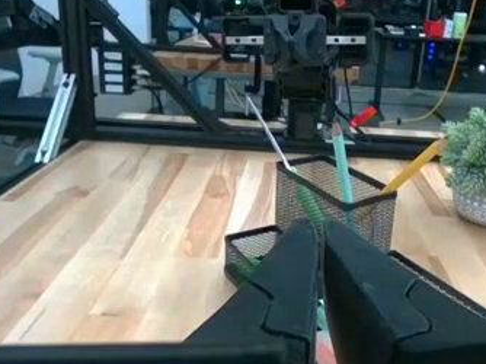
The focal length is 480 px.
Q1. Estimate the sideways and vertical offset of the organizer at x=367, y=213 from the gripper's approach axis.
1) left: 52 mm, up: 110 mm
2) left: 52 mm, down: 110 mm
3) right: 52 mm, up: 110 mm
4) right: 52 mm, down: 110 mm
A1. 4)

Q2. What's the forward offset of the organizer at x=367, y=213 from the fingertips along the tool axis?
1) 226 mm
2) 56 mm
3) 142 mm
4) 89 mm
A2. 1)

